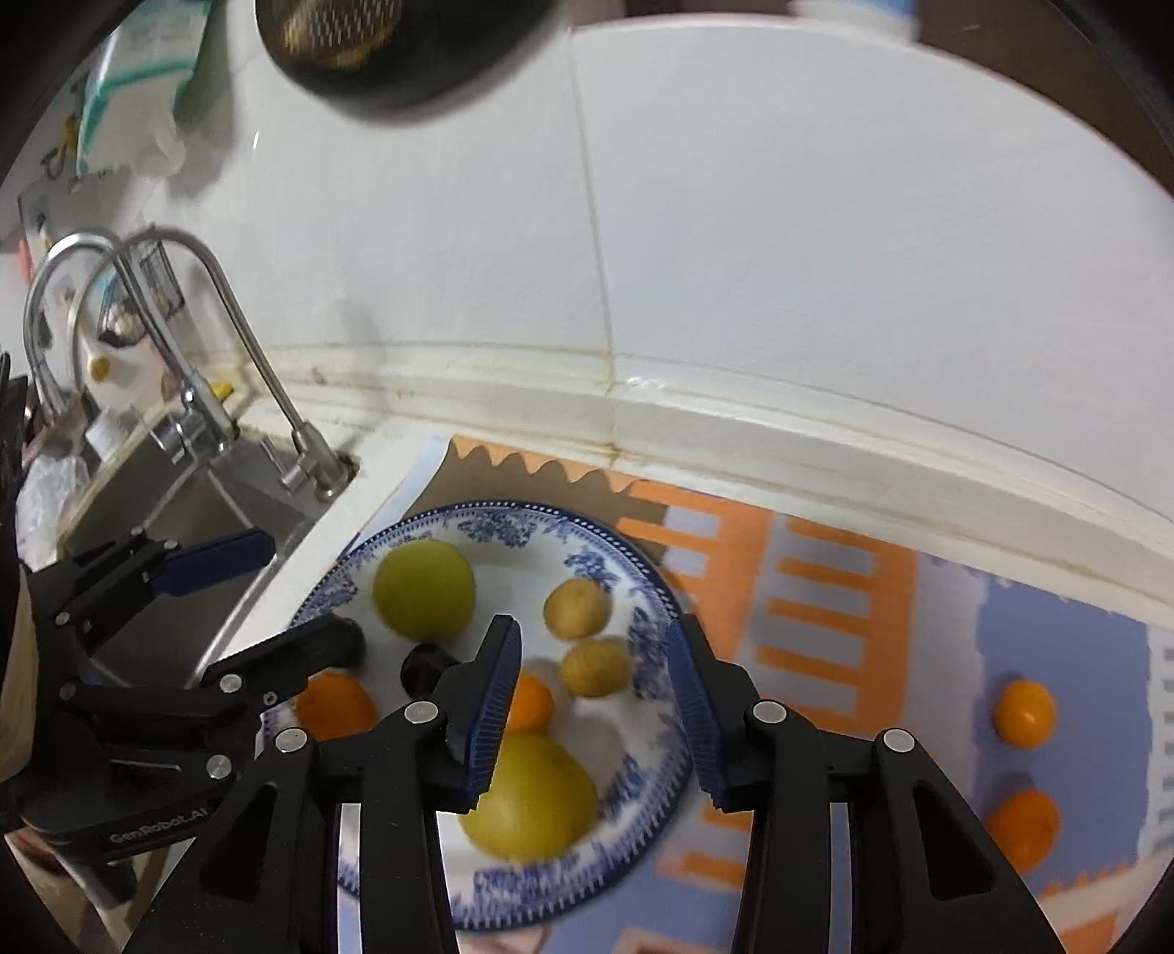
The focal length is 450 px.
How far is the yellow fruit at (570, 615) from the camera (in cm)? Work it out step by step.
Actual size ≈ 2.9 cm
Edge pixels: (553, 634), (599, 587)
Size in pixels = sqrt((599 - 553)^2 + (634 - 587)^2) = 66 px
Distance = focal length * actual size / size in pixels = 450 * 2.9 / 66 = 19.8 cm
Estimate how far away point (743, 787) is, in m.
0.065
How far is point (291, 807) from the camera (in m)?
0.048
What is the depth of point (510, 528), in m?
0.240
